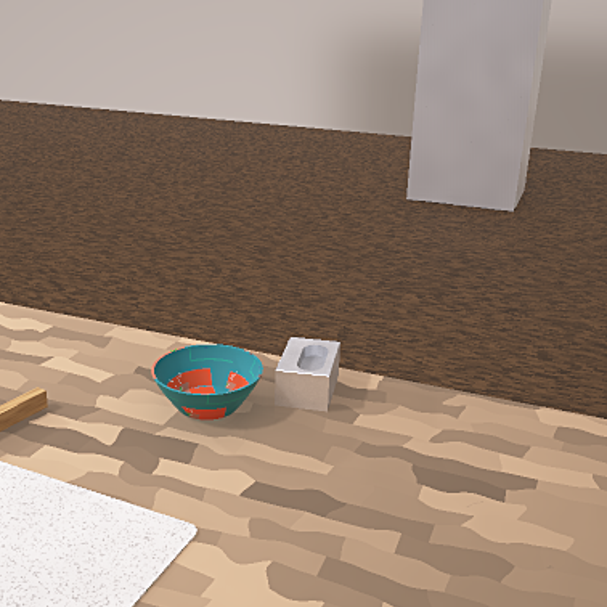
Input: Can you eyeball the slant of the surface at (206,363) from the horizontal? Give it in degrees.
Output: 59
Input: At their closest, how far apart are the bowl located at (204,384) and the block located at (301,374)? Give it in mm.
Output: 11
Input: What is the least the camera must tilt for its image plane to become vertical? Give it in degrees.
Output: 23
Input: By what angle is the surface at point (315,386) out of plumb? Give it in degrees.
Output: 0
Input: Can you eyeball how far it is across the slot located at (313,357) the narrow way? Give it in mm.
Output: 24
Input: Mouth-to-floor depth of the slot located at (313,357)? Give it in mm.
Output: 11
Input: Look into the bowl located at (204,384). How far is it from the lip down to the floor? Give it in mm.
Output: 32
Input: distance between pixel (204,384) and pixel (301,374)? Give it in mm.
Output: 98
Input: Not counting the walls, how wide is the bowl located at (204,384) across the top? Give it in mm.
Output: 93
